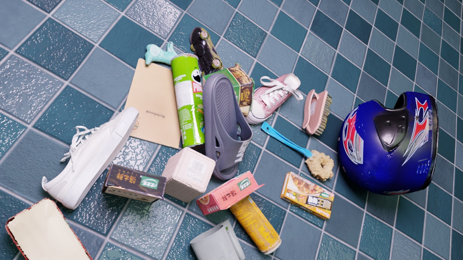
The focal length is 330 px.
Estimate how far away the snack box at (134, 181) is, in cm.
67.5
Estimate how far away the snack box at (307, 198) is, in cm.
91.1
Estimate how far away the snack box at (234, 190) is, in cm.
75.9
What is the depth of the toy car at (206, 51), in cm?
89.2
